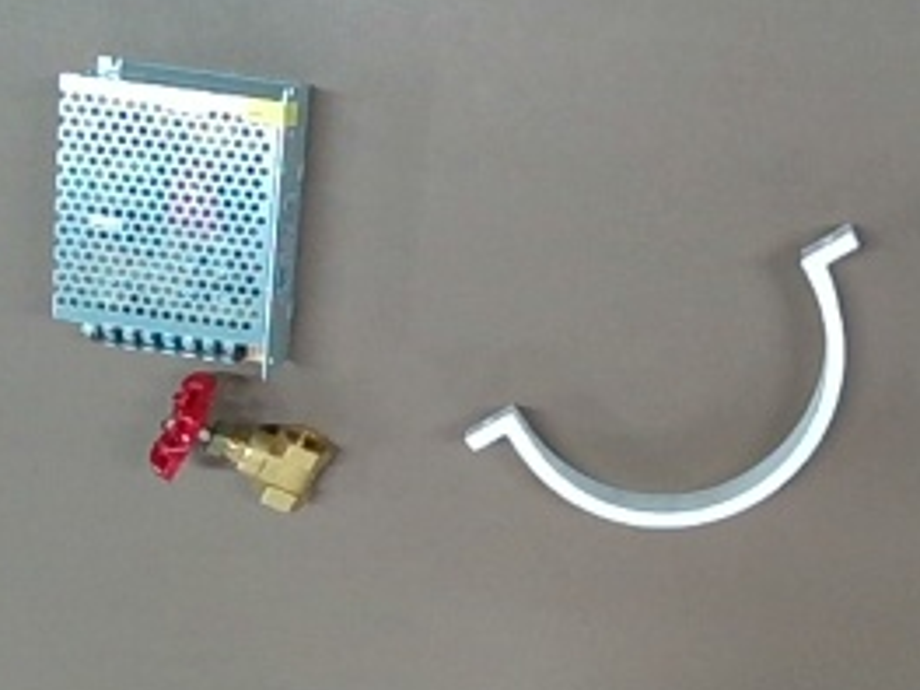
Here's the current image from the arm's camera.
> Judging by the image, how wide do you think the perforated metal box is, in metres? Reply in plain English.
Around 0.104 m across.
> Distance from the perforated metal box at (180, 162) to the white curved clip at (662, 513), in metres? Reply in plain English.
Estimated: 0.264 m.
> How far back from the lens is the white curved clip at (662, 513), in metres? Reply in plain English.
Close to 0.624 m.
